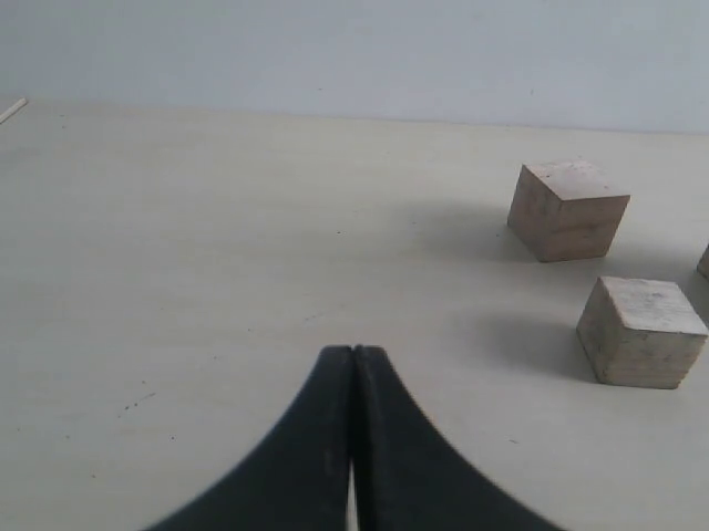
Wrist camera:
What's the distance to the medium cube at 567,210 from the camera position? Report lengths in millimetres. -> Its depth is about 410 mm.
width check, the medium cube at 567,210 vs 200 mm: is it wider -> Nope.
